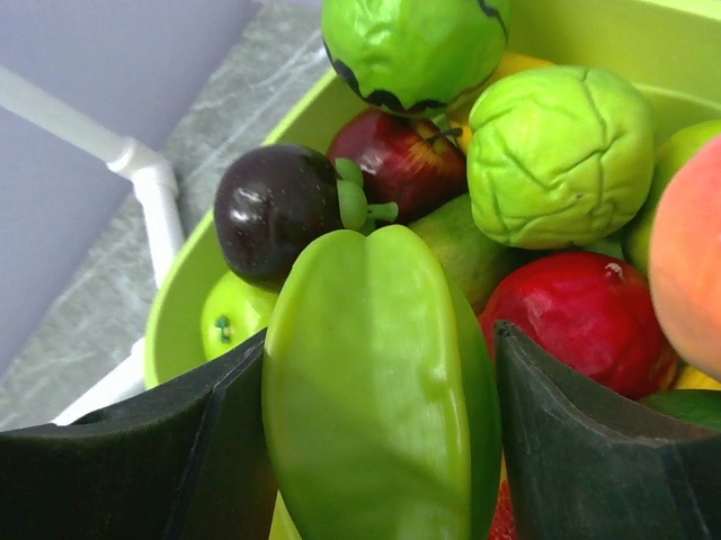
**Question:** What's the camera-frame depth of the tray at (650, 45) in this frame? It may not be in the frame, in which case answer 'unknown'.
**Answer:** 18.8 centimetres

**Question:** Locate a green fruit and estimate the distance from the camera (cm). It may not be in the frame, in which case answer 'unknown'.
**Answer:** (374, 338), 11.3 centimetres

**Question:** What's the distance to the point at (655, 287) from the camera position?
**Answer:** 12.0 centimetres

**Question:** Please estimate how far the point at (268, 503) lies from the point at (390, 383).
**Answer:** 4.4 centimetres

